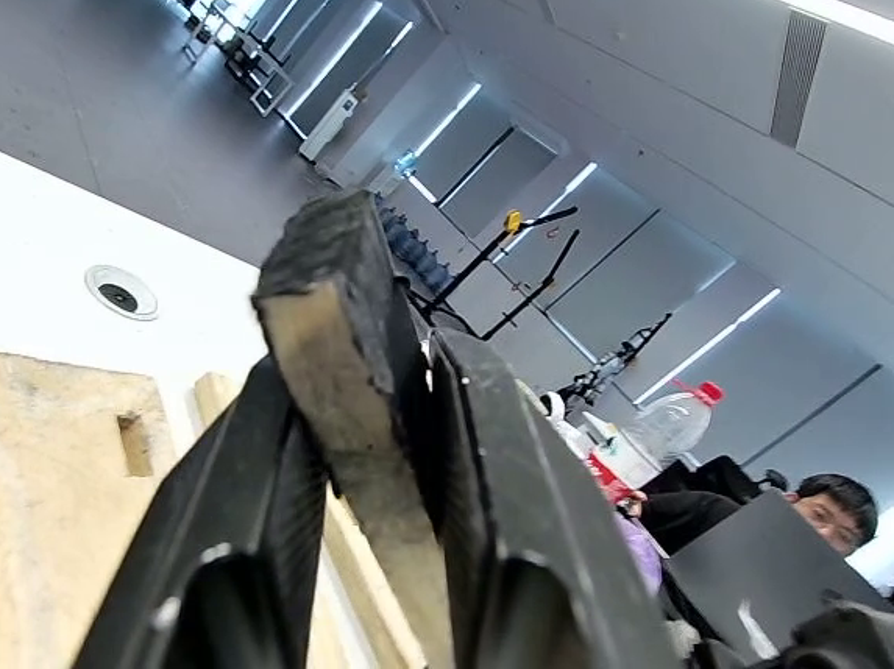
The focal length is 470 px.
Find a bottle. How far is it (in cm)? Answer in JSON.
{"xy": [670, 426], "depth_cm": 77.6}
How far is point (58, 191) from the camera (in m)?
0.40
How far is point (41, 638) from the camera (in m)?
0.15
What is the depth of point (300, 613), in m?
0.06
